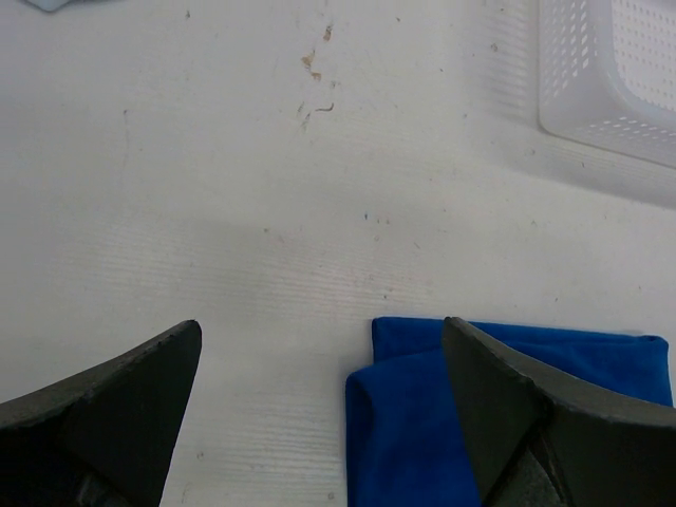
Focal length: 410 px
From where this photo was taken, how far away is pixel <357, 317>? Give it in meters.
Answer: Estimated at 0.304 meters.
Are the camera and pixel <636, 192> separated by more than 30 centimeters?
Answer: yes
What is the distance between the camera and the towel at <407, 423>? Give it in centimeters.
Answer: Approximately 29.6 centimeters.
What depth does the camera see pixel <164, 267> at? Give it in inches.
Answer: Close to 10.7 inches.
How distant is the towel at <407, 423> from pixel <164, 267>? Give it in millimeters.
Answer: Around 201 millimeters.
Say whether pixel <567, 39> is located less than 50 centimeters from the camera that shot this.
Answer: yes
